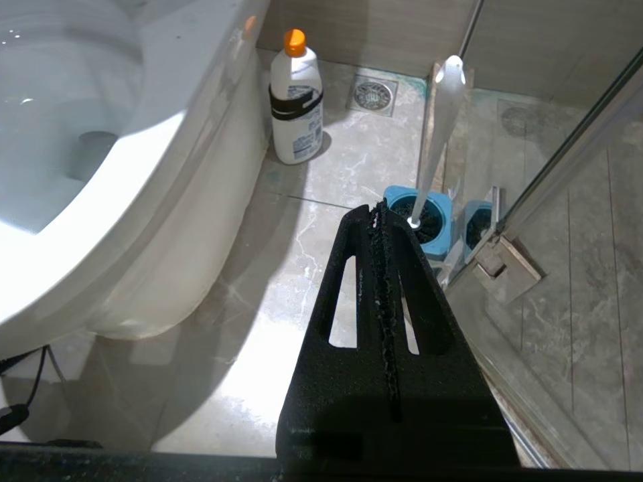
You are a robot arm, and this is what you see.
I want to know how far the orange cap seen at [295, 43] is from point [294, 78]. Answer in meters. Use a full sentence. The estimated distance from point [294, 78] to the orange cap seen at [295, 43] is 0.049 meters.
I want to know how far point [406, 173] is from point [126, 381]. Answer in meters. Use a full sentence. The estimated distance from point [126, 381] to point [406, 173] is 0.590 meters.
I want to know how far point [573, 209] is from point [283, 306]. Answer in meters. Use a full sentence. The estimated distance from point [283, 306] to point [573, 209] is 0.471 meters.
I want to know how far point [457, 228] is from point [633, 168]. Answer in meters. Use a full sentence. The estimated distance from point [633, 168] to point [457, 228] is 0.296 meters.
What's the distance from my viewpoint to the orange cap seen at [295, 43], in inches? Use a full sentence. Along the camera's viewing axis, the orange cap seen at [295, 43] is 23.8 inches out.
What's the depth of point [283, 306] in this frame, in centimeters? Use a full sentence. The camera sees point [283, 306] at a depth of 69.8 centimeters.
